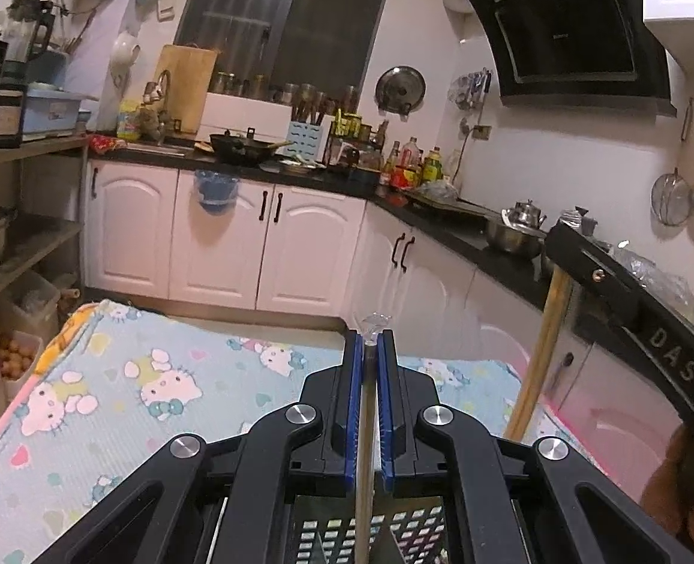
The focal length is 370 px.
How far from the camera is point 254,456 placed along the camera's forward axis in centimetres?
7.0

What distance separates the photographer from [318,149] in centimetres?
194.3

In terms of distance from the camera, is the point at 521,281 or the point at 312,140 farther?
the point at 312,140

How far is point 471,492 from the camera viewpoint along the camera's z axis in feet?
0.193

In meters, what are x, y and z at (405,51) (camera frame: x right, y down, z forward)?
(0.330, -1.350, 1.858)

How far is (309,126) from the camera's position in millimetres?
1901

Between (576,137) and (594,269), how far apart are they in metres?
1.374

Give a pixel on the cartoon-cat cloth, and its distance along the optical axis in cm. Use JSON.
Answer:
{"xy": [127, 383], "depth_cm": 40.0}

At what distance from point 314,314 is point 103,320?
1295mm

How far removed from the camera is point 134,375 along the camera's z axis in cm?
41.8

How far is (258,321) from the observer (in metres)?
1.681

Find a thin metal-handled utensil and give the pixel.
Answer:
[364, 472]

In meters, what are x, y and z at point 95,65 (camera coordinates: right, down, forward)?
(-1.205, -0.972, 1.207)

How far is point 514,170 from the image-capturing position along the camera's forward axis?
4.827ft

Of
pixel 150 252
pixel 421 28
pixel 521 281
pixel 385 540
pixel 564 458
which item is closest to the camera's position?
pixel 564 458

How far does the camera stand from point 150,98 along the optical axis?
134.0cm

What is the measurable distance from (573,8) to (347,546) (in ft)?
4.790

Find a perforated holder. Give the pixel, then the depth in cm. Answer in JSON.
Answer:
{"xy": [398, 532], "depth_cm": 22.0}

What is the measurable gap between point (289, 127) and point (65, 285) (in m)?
1.385

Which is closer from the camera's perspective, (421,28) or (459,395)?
(459,395)
